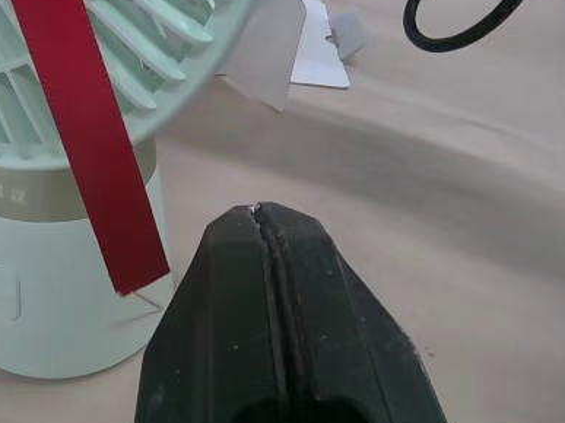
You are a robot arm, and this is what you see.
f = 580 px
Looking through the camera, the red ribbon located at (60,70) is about 92 millimetres away.
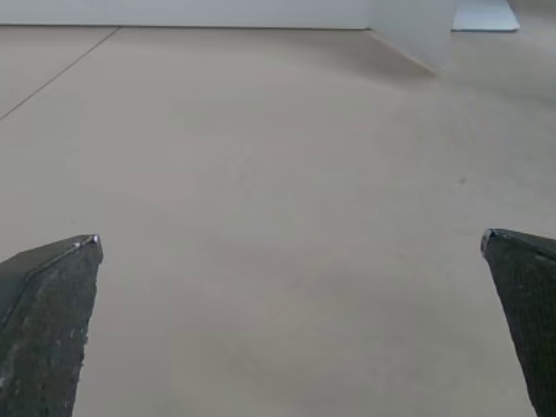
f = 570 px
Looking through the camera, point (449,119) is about 273 millimetres away.
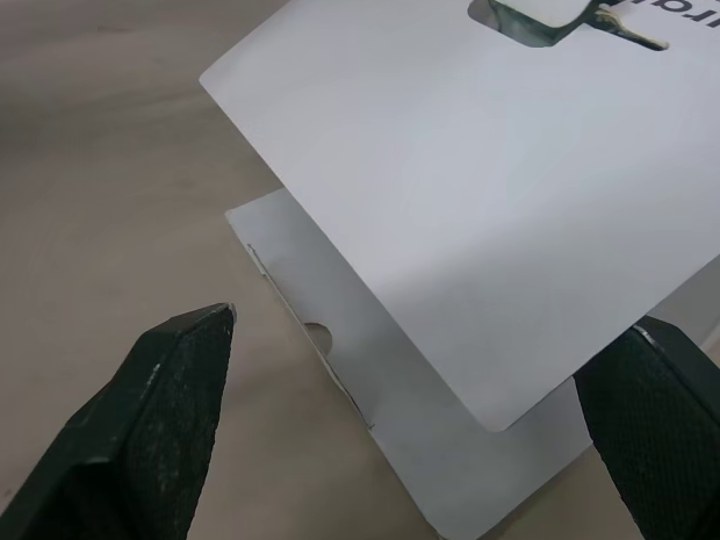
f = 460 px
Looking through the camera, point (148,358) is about 68 millimetres away.
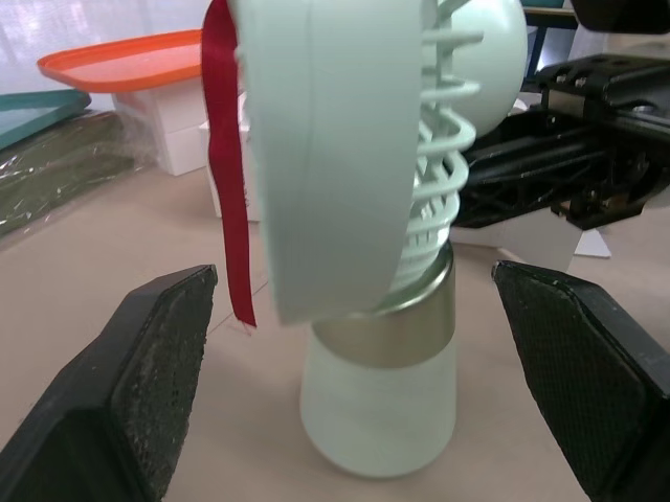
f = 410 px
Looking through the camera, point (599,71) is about 135 millimetres away.
